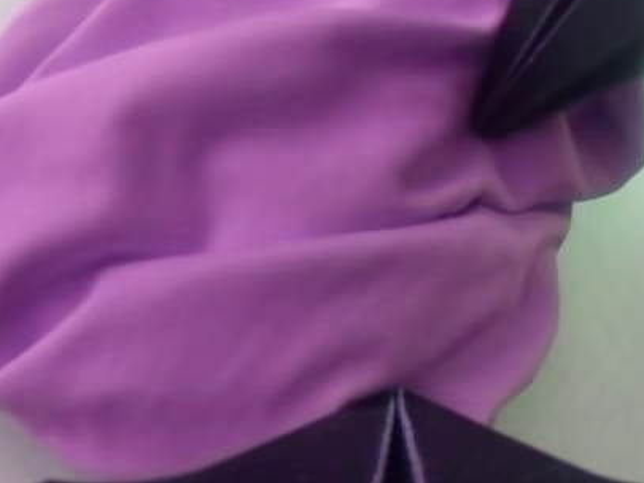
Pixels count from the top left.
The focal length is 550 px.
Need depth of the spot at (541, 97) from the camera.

0.113 meters

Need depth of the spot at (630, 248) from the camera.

0.187 meters

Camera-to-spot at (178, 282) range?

0.088 meters

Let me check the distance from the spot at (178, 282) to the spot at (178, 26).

0.066 meters

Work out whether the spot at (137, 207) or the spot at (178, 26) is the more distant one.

The spot at (178, 26)

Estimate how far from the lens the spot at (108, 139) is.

0.089 meters

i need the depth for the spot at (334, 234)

0.098 meters

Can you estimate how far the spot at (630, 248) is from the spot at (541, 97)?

0.108 meters

